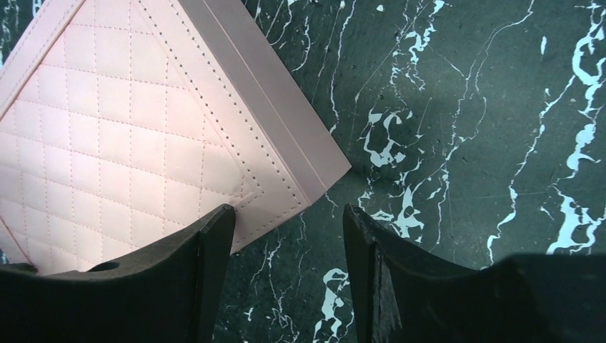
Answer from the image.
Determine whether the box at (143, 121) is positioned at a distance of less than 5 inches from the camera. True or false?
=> false
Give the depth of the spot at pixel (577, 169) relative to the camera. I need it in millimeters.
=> 192 millimeters
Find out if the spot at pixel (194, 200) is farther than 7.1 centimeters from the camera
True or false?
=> true
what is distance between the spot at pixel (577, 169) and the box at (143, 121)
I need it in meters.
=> 0.258 meters
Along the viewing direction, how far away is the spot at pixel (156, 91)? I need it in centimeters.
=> 15.3 centimeters
